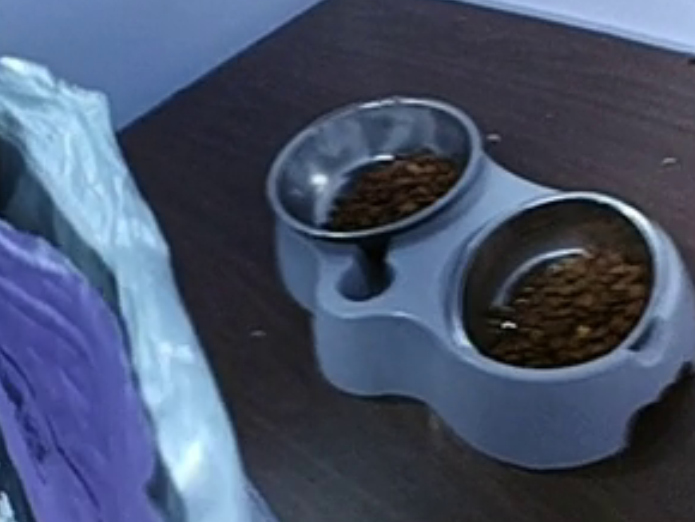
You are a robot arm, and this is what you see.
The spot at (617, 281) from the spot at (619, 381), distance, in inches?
3.0
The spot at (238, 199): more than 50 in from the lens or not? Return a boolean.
False
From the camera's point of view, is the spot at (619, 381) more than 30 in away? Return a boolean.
False
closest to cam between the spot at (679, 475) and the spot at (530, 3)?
spot at (679, 475)
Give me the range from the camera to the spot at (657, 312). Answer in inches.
15.0
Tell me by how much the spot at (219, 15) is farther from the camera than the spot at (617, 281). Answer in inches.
18.3
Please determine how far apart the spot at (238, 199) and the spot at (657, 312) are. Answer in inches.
14.4
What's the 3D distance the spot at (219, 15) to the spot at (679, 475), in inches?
28.3
